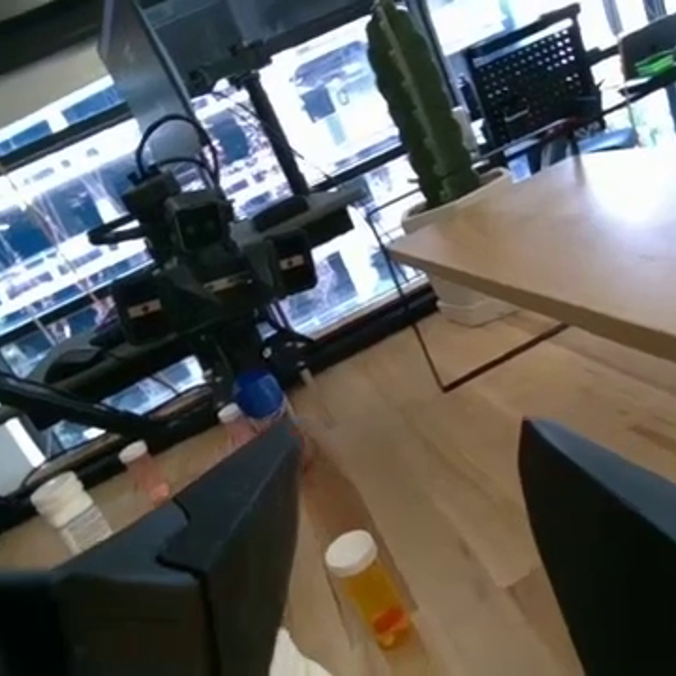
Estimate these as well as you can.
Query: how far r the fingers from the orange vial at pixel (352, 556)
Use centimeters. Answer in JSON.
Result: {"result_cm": 21.9}
